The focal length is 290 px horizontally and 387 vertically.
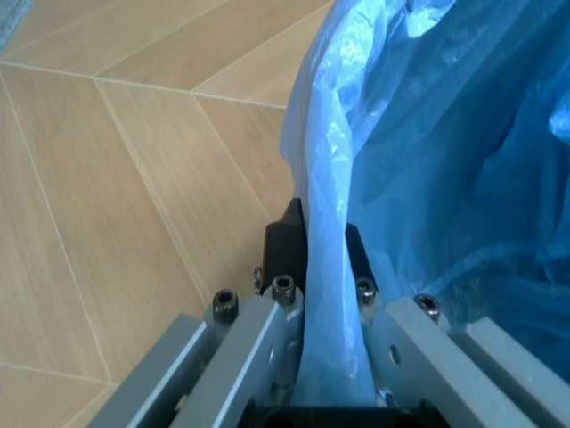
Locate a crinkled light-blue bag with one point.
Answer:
(427, 160)

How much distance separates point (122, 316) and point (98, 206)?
15.5cm

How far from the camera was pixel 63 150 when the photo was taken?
51.5 cm

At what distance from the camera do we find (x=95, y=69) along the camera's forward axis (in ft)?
1.927

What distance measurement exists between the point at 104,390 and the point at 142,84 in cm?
42.6

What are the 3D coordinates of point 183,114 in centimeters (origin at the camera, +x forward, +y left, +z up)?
(55.4, 19.2, 14.6)

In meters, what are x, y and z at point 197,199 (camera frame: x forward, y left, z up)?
(0.490, 0.145, 0.021)

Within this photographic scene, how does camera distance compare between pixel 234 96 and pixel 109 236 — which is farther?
pixel 234 96

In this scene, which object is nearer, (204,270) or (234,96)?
(204,270)

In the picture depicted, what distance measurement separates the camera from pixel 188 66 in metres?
0.601

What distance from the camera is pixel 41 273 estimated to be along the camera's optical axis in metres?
0.434

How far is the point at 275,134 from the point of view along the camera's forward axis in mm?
546

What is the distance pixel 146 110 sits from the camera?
1.819 feet

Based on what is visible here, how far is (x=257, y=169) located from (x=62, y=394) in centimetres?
37.2

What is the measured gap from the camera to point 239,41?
0.635 metres

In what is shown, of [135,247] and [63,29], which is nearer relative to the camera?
[135,247]

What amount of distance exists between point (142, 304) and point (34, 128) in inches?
13.78

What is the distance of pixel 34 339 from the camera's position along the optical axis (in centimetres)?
40.2
